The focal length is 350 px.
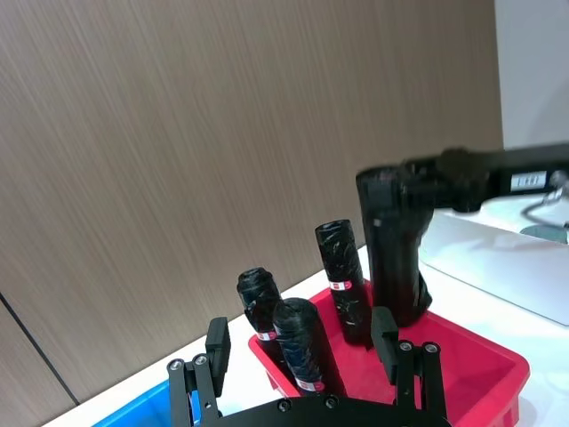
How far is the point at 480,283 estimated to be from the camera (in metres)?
0.491

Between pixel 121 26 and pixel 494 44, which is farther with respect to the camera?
pixel 494 44

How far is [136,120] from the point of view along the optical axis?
48.5 cm

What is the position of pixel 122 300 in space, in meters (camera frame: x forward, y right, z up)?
(0.516, -0.243, -0.136)

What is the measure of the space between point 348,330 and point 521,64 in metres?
0.688

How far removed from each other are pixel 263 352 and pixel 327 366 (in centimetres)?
11.3

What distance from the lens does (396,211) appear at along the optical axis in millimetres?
277

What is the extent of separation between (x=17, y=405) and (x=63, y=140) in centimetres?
36.7

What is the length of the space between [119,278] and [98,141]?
19.7 cm

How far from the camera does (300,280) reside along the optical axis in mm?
656

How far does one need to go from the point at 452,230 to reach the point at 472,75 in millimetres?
446

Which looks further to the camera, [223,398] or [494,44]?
[494,44]

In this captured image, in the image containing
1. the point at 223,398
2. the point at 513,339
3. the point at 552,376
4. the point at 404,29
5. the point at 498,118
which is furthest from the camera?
the point at 498,118

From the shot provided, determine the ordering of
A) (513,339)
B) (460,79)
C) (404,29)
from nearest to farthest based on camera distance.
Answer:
(513,339), (404,29), (460,79)

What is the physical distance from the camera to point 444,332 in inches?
14.46

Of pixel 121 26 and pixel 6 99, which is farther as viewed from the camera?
pixel 121 26

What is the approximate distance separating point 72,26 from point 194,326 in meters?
0.460

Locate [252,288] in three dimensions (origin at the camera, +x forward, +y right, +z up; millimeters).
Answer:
(379, -36, -87)

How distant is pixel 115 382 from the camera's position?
0.533m

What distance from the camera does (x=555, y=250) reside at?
36.3 centimetres

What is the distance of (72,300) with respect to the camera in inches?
19.14

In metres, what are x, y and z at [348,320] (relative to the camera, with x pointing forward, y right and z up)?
(0.444, 0.079, -0.143)

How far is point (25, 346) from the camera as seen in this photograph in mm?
470
